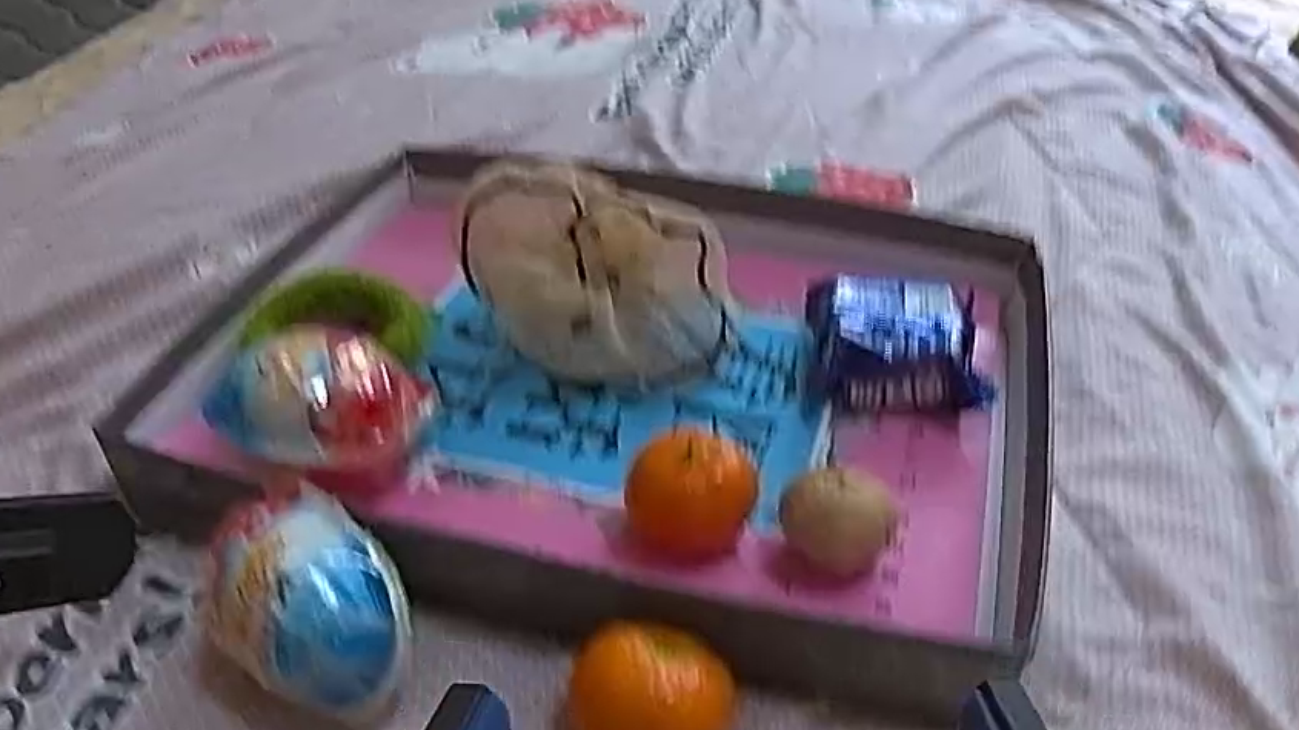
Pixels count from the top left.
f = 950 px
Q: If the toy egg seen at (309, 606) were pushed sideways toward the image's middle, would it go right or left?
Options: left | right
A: right
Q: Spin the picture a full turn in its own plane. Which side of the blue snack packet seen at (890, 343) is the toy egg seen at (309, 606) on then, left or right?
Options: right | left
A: left
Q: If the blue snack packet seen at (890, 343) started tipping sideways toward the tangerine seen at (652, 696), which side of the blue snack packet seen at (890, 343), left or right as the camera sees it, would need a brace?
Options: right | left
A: left
